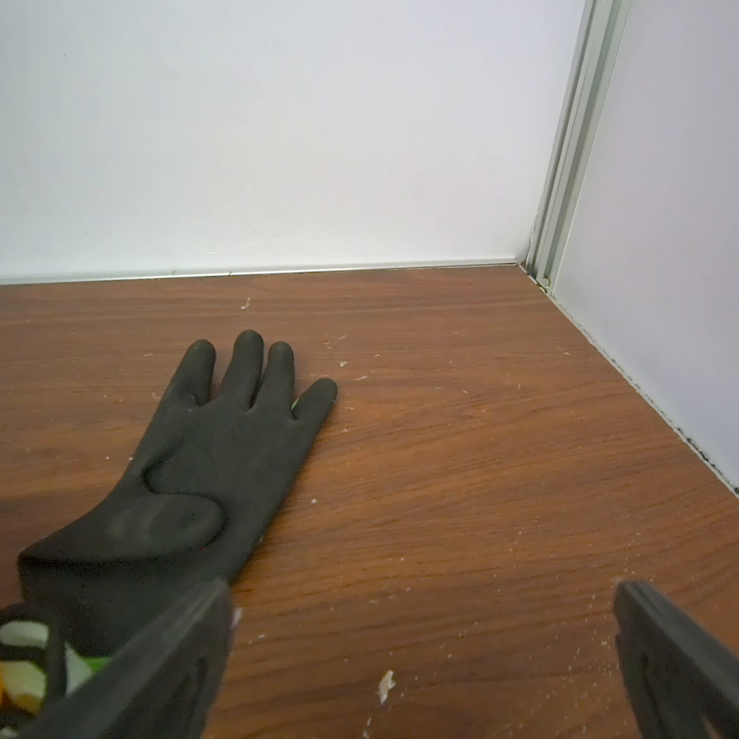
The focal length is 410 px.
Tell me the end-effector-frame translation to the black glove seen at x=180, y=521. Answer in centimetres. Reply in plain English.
The gripper should go 11.1 cm to the left, 5.6 cm down and 7.9 cm forward.
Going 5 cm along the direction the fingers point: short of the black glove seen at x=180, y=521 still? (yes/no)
yes
